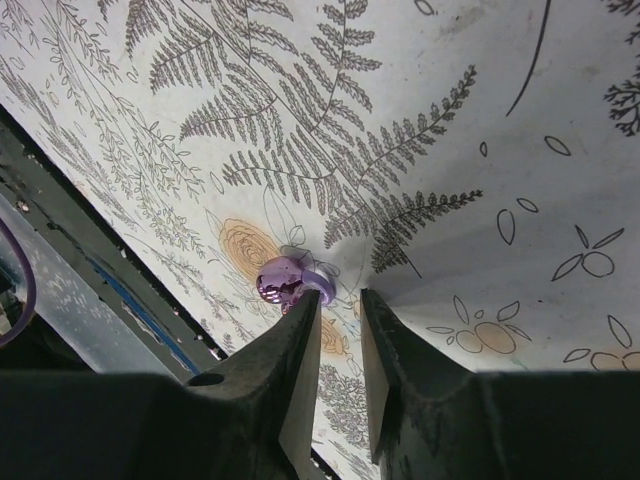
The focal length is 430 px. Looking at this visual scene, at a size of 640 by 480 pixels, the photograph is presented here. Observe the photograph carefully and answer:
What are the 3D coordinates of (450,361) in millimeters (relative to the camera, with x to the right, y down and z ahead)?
(25, 23, 82)

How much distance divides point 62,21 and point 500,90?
0.518ft

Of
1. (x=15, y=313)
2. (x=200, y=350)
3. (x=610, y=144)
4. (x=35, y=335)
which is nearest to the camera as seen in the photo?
(x=610, y=144)

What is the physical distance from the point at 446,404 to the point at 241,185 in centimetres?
12.5

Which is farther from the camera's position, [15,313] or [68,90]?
[15,313]

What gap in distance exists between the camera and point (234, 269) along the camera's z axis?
199mm

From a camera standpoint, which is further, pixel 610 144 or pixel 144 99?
pixel 144 99

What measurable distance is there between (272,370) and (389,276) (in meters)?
0.068

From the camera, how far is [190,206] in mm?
188

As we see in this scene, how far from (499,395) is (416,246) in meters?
0.091

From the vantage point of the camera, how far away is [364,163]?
115 mm

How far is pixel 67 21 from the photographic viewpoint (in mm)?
159

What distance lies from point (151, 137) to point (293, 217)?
0.070 metres

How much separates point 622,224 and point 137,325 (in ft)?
1.145

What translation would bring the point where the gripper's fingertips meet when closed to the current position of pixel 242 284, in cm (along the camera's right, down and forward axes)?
(-4.3, 0.1, 5.5)

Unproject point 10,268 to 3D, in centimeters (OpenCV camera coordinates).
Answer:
(-40.4, 3.8, 58.2)

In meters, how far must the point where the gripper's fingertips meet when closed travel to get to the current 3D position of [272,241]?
0.036

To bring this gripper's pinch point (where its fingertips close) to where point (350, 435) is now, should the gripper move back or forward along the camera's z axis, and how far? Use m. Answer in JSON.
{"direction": "forward", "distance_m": 0.091}

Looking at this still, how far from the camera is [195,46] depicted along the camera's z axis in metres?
0.127

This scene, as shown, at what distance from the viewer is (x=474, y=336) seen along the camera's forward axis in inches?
5.10

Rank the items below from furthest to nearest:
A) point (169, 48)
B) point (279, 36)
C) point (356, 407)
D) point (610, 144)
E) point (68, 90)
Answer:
1. point (356, 407)
2. point (68, 90)
3. point (169, 48)
4. point (279, 36)
5. point (610, 144)

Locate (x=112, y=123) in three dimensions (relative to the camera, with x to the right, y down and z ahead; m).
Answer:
(-0.086, -0.048, 0.184)

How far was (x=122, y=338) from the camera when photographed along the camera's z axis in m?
0.426

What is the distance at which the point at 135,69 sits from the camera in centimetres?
15.2

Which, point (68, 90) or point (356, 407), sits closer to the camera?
point (68, 90)

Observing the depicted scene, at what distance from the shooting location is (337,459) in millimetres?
278

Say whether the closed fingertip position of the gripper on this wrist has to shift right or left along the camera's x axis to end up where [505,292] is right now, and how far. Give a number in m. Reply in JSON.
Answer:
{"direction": "right", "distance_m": 0.042}
